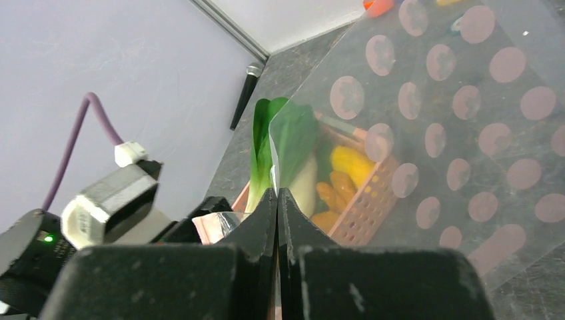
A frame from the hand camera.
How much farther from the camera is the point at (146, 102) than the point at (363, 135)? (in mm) 415
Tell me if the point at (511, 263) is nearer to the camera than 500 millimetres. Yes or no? Yes.
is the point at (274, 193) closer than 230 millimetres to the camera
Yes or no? Yes.
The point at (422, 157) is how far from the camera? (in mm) 355
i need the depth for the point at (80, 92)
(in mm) 665
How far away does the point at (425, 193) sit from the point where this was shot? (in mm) 344
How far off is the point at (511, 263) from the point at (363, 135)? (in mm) 187
